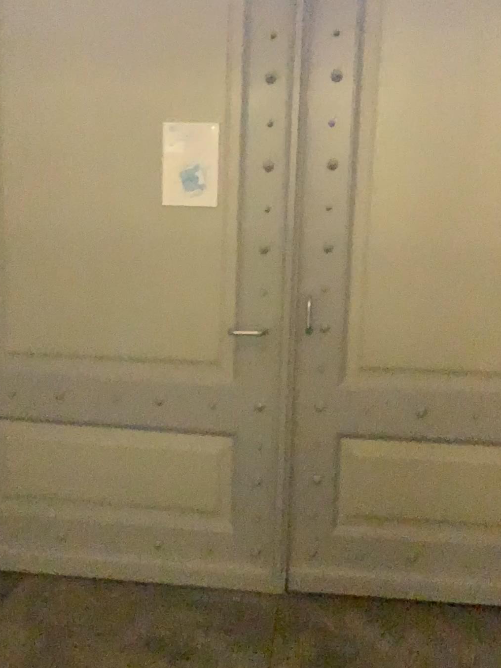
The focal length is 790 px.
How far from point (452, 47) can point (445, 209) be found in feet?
1.87

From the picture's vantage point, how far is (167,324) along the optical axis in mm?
3042

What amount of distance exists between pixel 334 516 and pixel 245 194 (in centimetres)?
129

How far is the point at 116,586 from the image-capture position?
318 centimetres

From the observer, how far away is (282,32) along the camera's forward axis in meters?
2.83

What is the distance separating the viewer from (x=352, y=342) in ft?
9.86

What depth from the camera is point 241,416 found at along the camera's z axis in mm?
3057

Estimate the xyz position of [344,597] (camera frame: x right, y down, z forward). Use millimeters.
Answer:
(371, 1035, 3121)

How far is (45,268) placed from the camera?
3066 mm

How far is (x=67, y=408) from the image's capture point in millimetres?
3144

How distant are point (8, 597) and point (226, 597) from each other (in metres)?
0.85

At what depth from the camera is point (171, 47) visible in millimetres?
2879

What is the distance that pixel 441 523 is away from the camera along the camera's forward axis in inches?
121

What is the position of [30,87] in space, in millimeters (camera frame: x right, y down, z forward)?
(-824, -925, 2962)

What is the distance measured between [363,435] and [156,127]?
1398 mm

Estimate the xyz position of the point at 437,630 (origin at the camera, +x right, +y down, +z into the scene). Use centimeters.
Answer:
(69, 110, 294)

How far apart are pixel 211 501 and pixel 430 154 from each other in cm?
156

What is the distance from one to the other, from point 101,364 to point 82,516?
63cm
